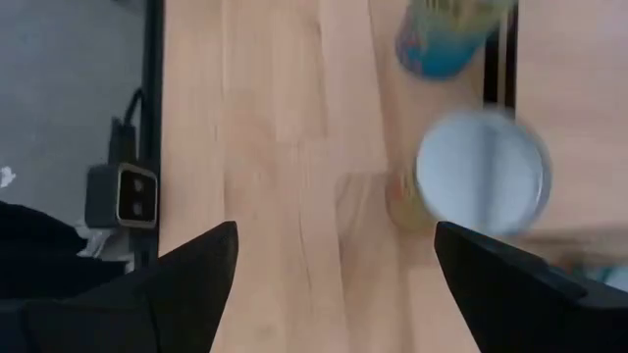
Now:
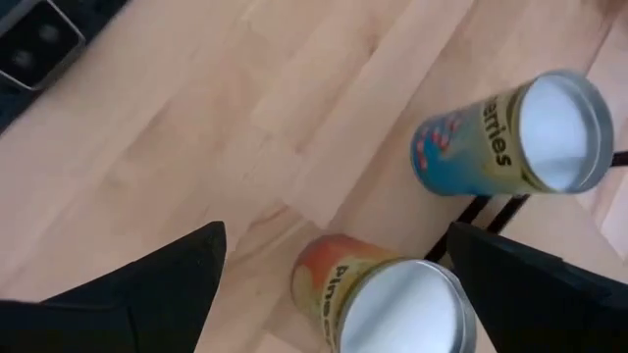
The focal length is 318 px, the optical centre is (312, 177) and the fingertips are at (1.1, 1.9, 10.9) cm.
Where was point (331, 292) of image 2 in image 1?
[409, 194]
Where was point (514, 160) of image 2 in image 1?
[461, 3]
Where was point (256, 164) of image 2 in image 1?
[305, 165]
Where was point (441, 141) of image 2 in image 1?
[413, 41]
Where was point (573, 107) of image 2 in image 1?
out of view
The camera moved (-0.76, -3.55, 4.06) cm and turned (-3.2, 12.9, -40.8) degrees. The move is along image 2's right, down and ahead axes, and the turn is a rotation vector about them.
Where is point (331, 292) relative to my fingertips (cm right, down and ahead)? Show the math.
In image 1: (409, 194)
Lens distortion: small
Corrected for the turn = (409, 194) rotated by (3.2, -12.9, 40.8) degrees = (313, 210)
Disparity in y = 210 - 292 = -82 px
Pixels from centre = 210 - 177 = 33 px
Depth = (focal length * move down - pixels from centre * move ahead) / disparity = (318 * (-3.55) - 33 * 4.06) / (-82) = (-1128.9 - 133.98) / (-82) = -1262.88 / (-82) = 15.4 cm
Right of the camera = (x - centre x) * depth / focal length = (331 - 312) * 15.4 / 318 = 0.9 cm
Down from the camera = (y - centre y) * depth / focal length = (292 - 177) * 15.4 / 318 = 5.6 cm
Offset = (right, down, depth) - fingertips = (0.9, 5.6, 15.4) - (1.1, 1.9, 10.9) = (-0.2, 3.7, 4.5) cm
Between the fingers? no
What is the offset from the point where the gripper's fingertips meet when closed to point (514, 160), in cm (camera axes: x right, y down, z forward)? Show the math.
In image 1: (461, 3)
Lens distortion: small
Corrected for the turn = (461, 3) rotated by (3.2, -12.9, 40.8) degrees = (462, 107)
Disparity in y = 107 - 160 = -53 px
Pixels from centre = 107 - 177 = -70 px
Depth = (focal length * move down - pixels from centre * move ahead) / disparity = (318 * (-3.55) - (-70) * 4.06) / (-53) = (-1128.9 - (-284.2)) / (-53) = -844.7 / (-53) = 15.9 cm
Right of the camera = (x - centre x) * depth / focal length = (514 - 312) * 15.9 / 318 = 10.1 cm
Down from the camera = (y - centre y) * depth / focal length = (160 - 177) * 15.9 / 318 = -0.9 cm
Offset = (right, down, depth) - fingertips = (10.1, -0.9, 15.9) - (1.1, 1.9, 10.9) = (9.0, -2.8, 5.0) cm
Between the fingers? no
